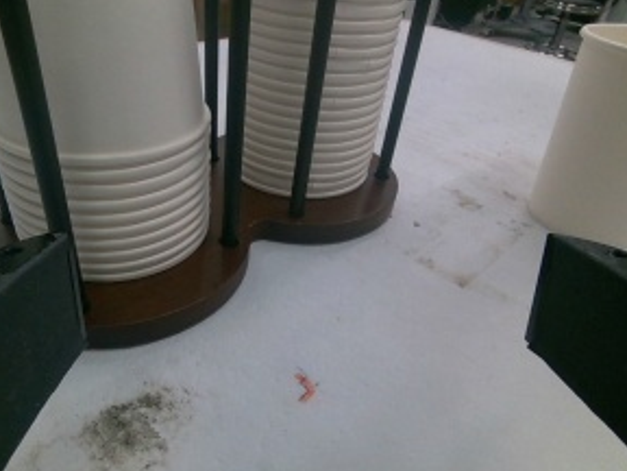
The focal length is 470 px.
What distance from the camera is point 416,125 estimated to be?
1.179 feet

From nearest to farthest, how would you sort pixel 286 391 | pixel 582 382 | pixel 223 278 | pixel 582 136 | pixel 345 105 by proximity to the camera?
pixel 582 382
pixel 286 391
pixel 223 278
pixel 345 105
pixel 582 136

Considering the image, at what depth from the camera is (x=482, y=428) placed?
15.2cm

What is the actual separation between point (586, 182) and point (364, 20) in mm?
132

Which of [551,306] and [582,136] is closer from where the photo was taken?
[551,306]

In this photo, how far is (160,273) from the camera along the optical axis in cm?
17.0

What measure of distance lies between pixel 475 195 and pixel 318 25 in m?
0.153

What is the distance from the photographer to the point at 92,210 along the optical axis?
0.143 m

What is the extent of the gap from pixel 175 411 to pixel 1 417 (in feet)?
0.262

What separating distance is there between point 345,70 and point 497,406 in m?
0.137

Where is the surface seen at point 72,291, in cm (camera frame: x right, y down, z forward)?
(-4.7, 1.1, 8.7)

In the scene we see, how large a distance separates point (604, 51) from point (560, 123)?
0.130ft

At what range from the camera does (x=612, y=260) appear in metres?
0.086

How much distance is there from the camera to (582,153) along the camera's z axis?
23.3cm

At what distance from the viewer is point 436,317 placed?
0.624ft

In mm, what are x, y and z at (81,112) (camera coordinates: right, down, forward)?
(-67, -35, 129)

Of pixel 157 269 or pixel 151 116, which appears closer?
pixel 151 116

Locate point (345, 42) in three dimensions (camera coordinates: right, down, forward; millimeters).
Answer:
(12, -76, 189)

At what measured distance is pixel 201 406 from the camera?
14.0 cm

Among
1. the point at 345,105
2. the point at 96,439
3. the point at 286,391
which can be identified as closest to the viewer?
the point at 96,439

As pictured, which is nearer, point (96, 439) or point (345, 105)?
point (96, 439)

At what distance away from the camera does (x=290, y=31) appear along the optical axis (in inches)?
7.35

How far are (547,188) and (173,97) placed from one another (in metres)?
0.199
